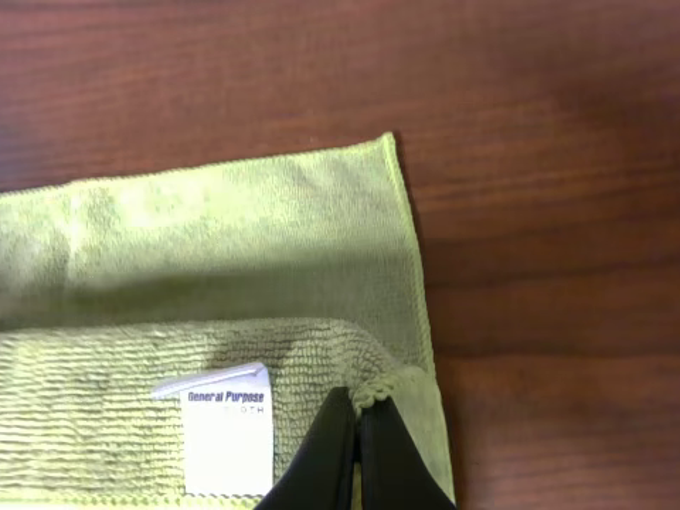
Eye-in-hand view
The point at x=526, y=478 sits 15.1 cm from the camera.
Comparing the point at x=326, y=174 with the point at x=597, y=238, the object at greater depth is the point at x=326, y=174.
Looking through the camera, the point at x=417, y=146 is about 18.9 cm away.
